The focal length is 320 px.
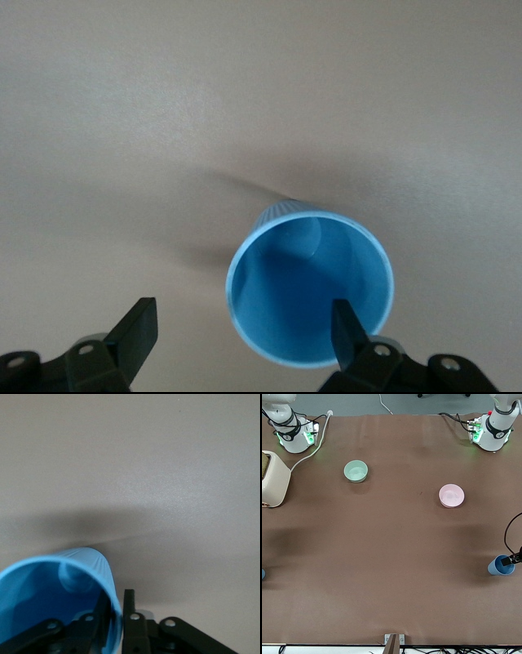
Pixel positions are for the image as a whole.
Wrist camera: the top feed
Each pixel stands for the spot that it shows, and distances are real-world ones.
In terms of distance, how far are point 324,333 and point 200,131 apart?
0.17 meters

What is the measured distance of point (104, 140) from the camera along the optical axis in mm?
240

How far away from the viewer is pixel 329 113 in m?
0.24

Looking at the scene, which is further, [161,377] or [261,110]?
[161,377]

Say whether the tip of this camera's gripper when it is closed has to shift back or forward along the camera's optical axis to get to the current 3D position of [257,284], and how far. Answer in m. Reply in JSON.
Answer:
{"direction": "forward", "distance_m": 0.054}

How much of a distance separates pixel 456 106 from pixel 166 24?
0.23 meters

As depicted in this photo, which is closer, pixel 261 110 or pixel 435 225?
pixel 261 110

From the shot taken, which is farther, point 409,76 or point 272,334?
point 409,76

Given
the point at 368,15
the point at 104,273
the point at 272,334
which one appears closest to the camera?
the point at 272,334

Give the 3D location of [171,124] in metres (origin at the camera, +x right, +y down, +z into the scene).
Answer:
(-0.070, -0.057, 0.240)

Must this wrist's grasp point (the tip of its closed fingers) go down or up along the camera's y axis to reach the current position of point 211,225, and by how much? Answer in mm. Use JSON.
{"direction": "up", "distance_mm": 41}

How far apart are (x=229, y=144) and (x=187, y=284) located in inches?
4.73

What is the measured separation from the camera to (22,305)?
0.26 meters

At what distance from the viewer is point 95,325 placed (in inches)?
10.46

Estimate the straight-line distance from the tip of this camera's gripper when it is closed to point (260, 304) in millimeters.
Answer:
34

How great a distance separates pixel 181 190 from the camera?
0.25m

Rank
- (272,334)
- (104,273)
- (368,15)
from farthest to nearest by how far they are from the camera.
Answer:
(104,273), (368,15), (272,334)

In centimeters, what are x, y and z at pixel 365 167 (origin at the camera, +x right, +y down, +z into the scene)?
(8.2, -2.5, 25.2)

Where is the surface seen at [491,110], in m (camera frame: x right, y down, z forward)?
(0.180, -0.070, 0.248)

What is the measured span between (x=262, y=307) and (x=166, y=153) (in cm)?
13.5

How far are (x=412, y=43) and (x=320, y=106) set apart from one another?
0.274 feet

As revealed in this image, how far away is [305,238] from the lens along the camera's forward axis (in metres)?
0.26

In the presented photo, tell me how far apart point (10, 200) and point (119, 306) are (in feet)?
0.39

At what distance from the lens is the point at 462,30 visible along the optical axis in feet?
0.78

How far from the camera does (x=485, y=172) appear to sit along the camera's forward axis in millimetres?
256

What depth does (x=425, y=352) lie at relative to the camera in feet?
0.93

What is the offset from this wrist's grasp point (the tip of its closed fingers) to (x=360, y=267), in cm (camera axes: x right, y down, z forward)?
(7.1, -2.0, 3.2)
